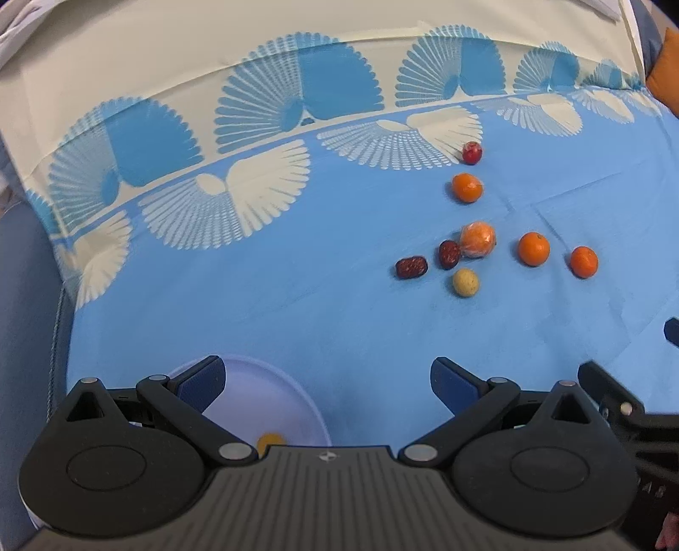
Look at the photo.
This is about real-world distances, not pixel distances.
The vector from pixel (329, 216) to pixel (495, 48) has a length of 49.8 centimetres.
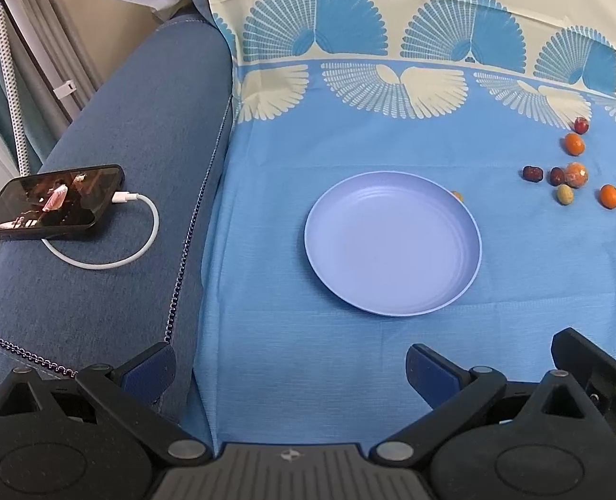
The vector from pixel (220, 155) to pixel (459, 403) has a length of 48.5 centimetres.
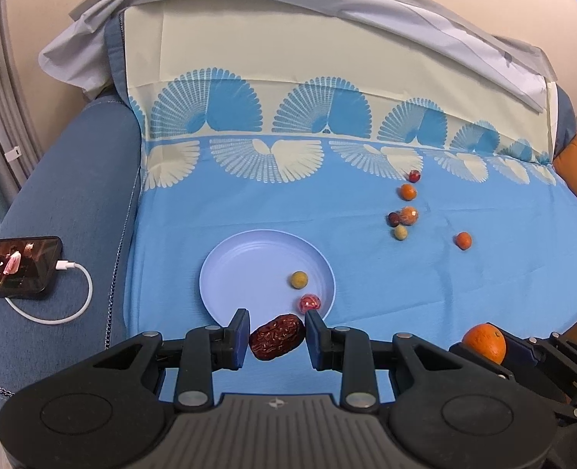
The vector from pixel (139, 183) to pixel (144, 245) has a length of 17.7 centimetres.
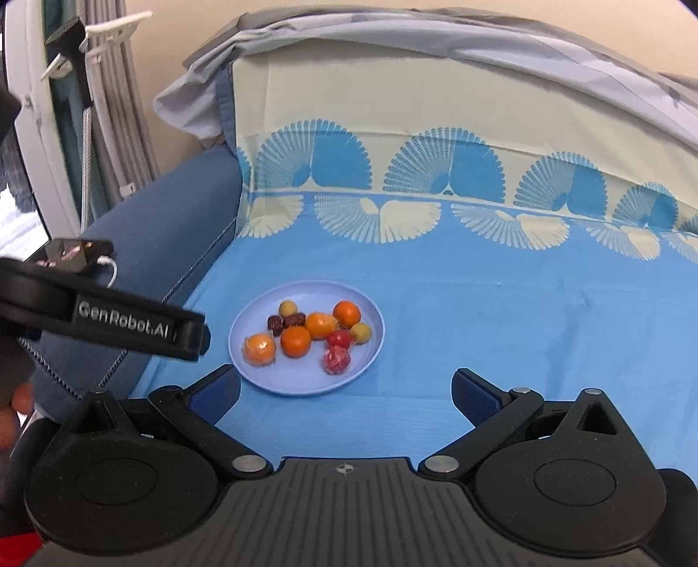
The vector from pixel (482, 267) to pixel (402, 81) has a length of 42.3 centimetres.
